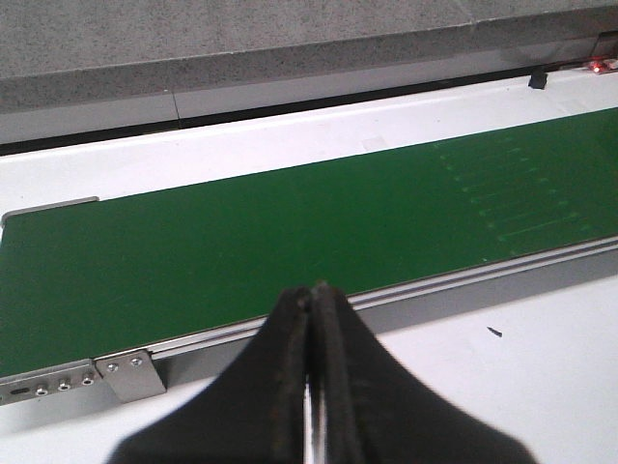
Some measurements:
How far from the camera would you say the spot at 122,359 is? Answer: ~323 mm.
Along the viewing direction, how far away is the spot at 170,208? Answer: ~411 mm.
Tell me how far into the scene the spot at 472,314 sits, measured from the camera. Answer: ~425 mm.
